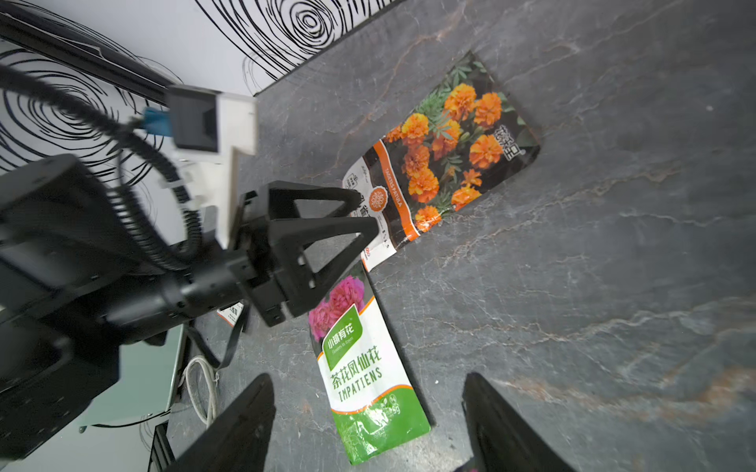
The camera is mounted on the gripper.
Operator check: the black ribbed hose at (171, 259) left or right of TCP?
left

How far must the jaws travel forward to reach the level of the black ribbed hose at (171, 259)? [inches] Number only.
3.3

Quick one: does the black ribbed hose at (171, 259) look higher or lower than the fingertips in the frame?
higher

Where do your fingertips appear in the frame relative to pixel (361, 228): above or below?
below

